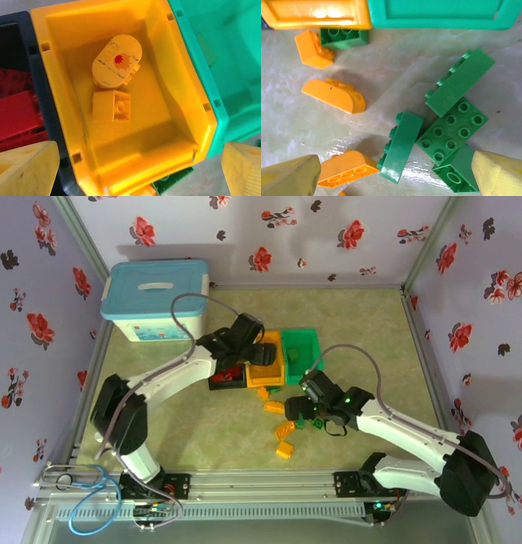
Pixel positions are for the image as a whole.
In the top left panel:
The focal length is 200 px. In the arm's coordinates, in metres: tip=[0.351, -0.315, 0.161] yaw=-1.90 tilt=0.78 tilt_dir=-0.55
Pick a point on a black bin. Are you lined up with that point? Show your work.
Black bin: pixel (35, 81)
Going straight down, the gripper lands at: (113, 131)
Error right in the image ~ -0.069 m
Error up in the image ~ 0.038 m
Image right, in the arm's axes = (cos(yaw), sin(yaw)) = (cos(-1.90), sin(-1.90)) = (-0.323, -0.946)
Image up, in the arm's axes = (-sin(yaw), cos(yaw)) = (0.946, -0.323)
Move = error right * image right + error up * image up = -0.069 * (-0.323, -0.946) + 0.038 * (0.946, -0.323) = (0.058, 0.053) m
Goal = tip + move = (0.351, -0.315) + (0.058, 0.053) = (0.409, -0.262) m
Distance to move = sqrt(0.058**2 + 0.053**2) = 0.079 m
Lined up (within 0.02 m)? 0.079 >= 0.02, so no
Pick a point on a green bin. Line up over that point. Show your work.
Green bin: pixel (235, 50)
Going straight down, the gripper lands at: (113, 131)
Error right in the image ~ 0.163 m
Error up in the image ~ 0.110 m
Image right, in the arm's axes = (cos(yaw), sin(yaw)) = (cos(-1.90), sin(-1.90)) = (-0.323, -0.946)
Image up, in the arm's axes = (-sin(yaw), cos(yaw)) = (0.946, -0.323)
Move = error right * image right + error up * image up = 0.163 * (-0.323, -0.946) + 0.110 * (0.946, -0.323) = (0.051, -0.190) m
Goal = tip + move = (0.351, -0.315) + (0.051, -0.190) = (0.402, -0.505) m
Distance to move = sqrt(0.051**2 + (-0.190)**2) = 0.197 m
Lined up already (within 0.02 m)? 0.197 >= 0.02, so no
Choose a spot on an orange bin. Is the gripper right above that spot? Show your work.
Orange bin: pixel (178, 75)
Going straight down, the gripper lands at: (113, 131)
Error right in the image ~ 0.055 m
Error up in the image ~ 0.054 m
Image right, in the arm's axes = (cos(yaw), sin(yaw)) = (cos(-1.90), sin(-1.90)) = (-0.323, -0.946)
Image up, in the arm's axes = (-sin(yaw), cos(yaw)) = (0.946, -0.323)
Move = error right * image right + error up * image up = 0.055 * (-0.323, -0.946) + 0.054 * (0.946, -0.323) = (0.033, -0.069) m
Goal = tip + move = (0.351, -0.315) + (0.033, -0.069) = (0.384, -0.384) m
Distance to move = sqrt(0.033**2 + (-0.069)**2) = 0.076 m
Lined up (within 0.02 m)? 0.076 >= 0.02, so no
